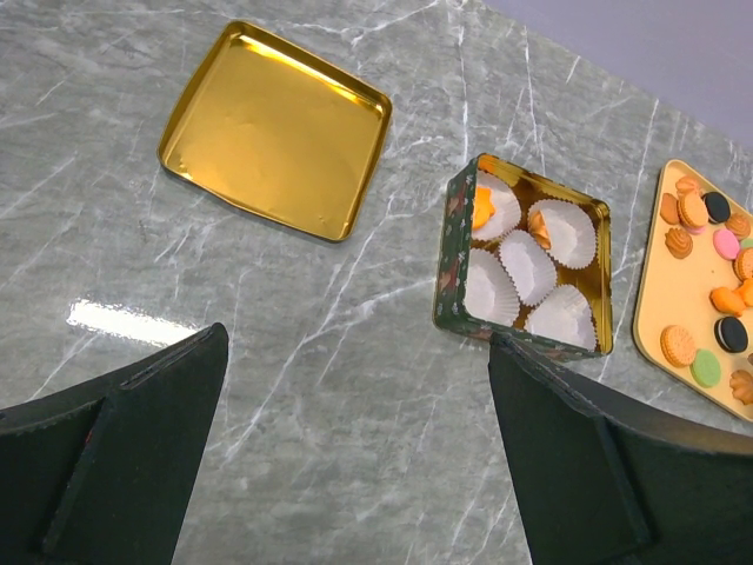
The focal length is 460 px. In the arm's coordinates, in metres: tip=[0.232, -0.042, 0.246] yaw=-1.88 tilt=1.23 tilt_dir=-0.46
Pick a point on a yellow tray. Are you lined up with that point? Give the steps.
Yellow tray: at (273, 128)
Spot straight below the gripper: (249, 396)
Error right in the picture: about -0.004 m
Error up in the picture: about 0.241 m
Picture right, in the arm's axes = (cos(yaw), sin(yaw)) = (cos(-1.88), sin(-1.88)) = (-0.304, -0.953)
Picture up, in the arm's axes = (-sin(yaw), cos(yaw)) = (0.953, -0.304)
Move = error right * picture right + error up * picture up = -0.004 * (-0.304, -0.953) + 0.241 * (0.953, -0.304) = (0.231, -0.069) m
Target = tip + move = (0.232, -0.042) + (0.231, -0.069) = (0.463, -0.111) m
Length of the move = sqrt(0.231^2 + (-0.069)^2) = 0.241 m
Lined up (within 0.02 m)? 0.241 >= 0.02, so no
